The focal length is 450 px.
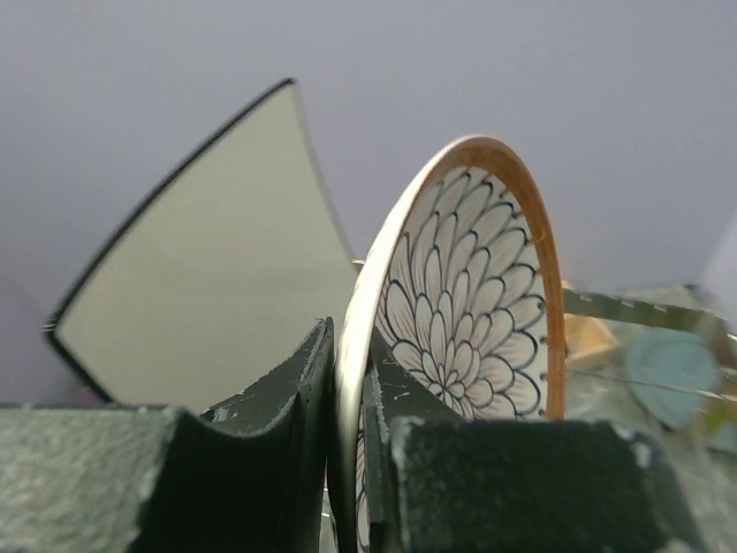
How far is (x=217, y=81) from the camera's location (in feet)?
1.728

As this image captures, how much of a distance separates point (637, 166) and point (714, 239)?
256 millimetres

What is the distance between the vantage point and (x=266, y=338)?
0.927 ft

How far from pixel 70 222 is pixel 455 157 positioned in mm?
653

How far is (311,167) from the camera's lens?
324mm

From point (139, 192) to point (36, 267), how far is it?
0.776 feet

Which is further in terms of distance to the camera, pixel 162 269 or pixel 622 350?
pixel 622 350

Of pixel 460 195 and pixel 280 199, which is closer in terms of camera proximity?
pixel 460 195

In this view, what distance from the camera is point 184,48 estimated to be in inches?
19.67

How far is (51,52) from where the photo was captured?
0.489m

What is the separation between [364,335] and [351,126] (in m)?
0.521

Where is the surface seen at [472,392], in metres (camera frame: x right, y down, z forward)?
(0.054, 0.058, 0.231)

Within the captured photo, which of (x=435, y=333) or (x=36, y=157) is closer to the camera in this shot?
(x=435, y=333)

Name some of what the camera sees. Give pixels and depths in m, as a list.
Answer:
- cream square plate [207,288]: 0.236 m

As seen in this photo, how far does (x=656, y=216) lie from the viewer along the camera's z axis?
73.5cm

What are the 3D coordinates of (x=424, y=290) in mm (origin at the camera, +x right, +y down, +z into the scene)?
(25, 5, 193)

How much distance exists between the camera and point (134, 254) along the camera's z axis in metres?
0.190

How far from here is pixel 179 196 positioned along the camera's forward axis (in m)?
0.214
